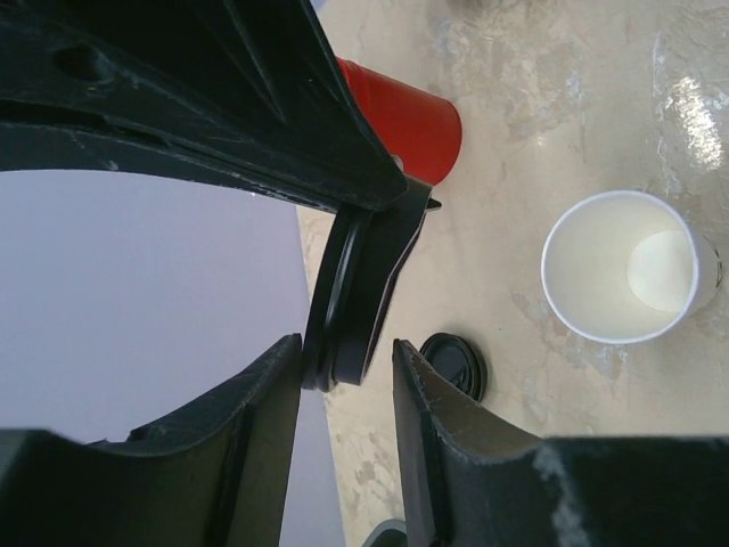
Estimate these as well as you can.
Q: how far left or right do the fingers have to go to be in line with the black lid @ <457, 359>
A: My estimate is 4 inches to the right.
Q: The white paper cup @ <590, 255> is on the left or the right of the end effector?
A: Right, as far as I can tell.
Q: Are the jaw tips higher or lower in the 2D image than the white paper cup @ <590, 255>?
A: The jaw tips are lower in the 2D image.
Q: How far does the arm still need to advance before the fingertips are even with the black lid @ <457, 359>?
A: The black lid @ <457, 359> is 7 inches ahead.
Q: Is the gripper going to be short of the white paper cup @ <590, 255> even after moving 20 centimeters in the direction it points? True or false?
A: false
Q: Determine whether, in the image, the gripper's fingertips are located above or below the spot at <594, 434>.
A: The gripper's fingertips appear above the spot at <594, 434> in the image.
